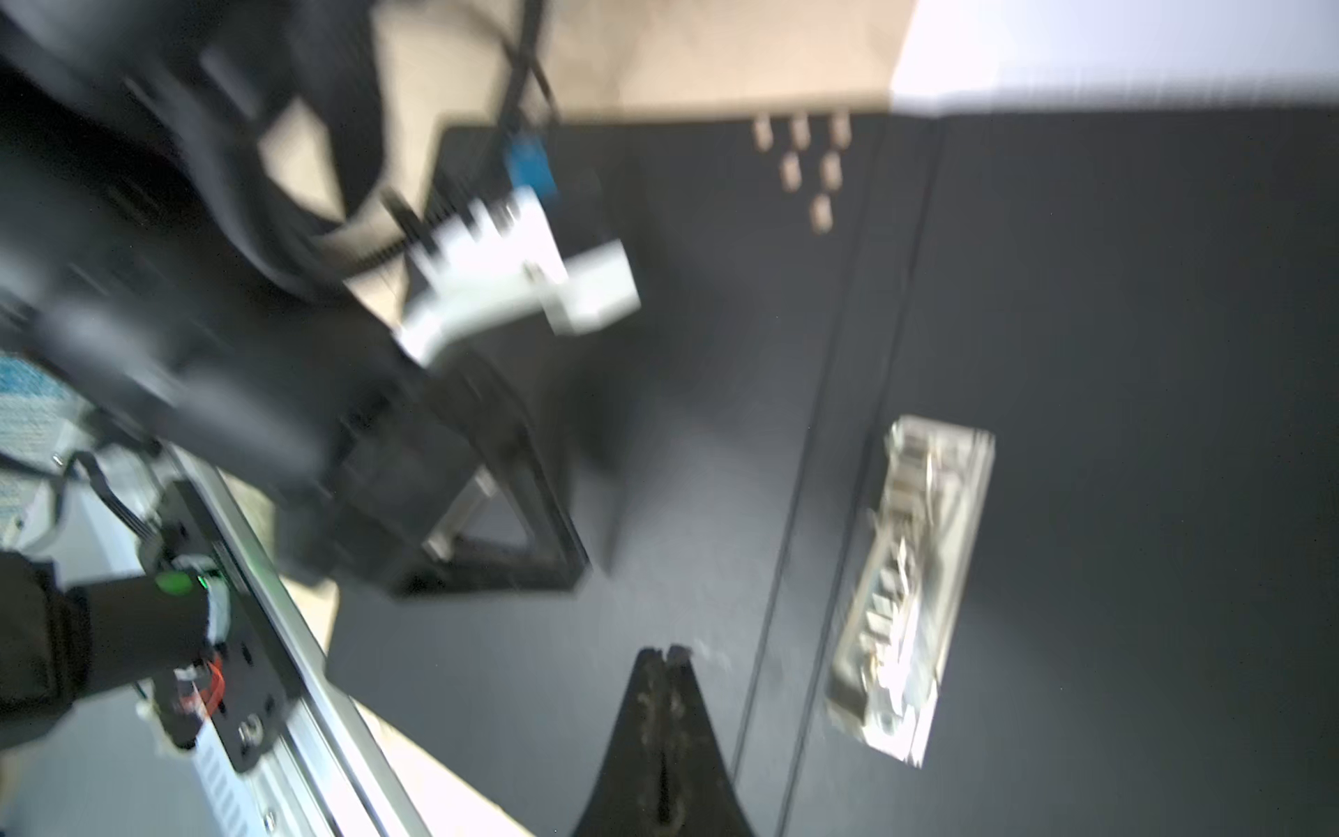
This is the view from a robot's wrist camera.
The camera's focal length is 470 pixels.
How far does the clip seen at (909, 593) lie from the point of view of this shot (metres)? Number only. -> 0.160
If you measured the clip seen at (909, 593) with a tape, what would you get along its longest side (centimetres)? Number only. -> 10.7
